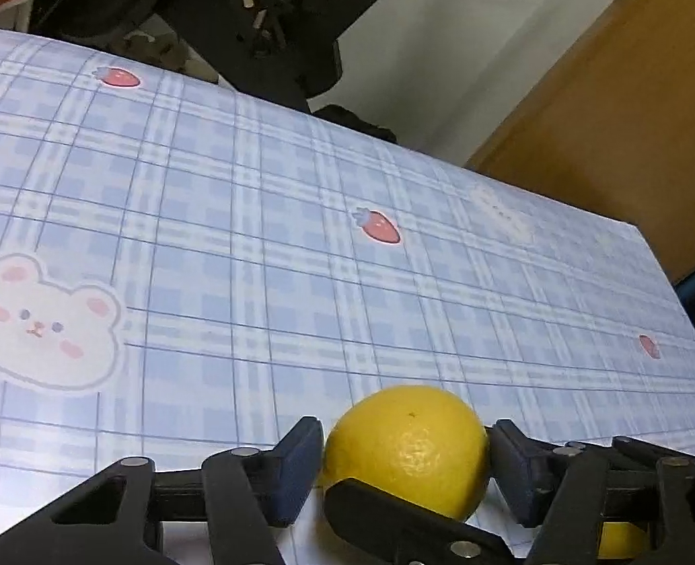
Of the pair point [199, 305] and point [565, 133], the one farther out is point [565, 133].
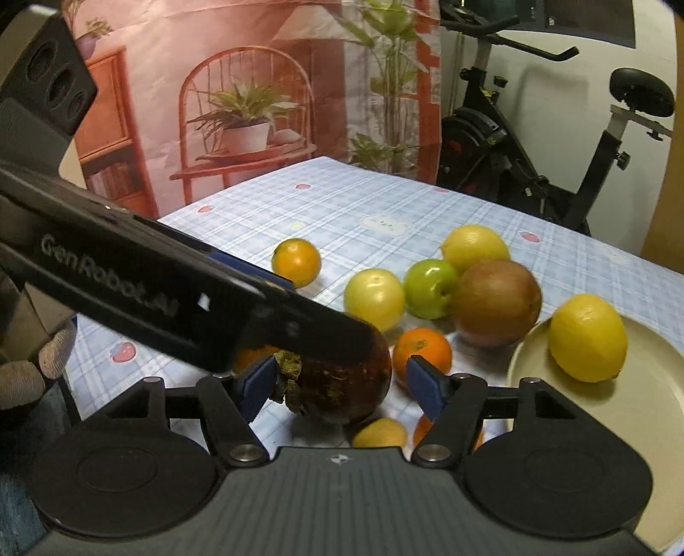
Of the pair point [299, 220] and point [113, 143], the one farther out is point [113, 143].
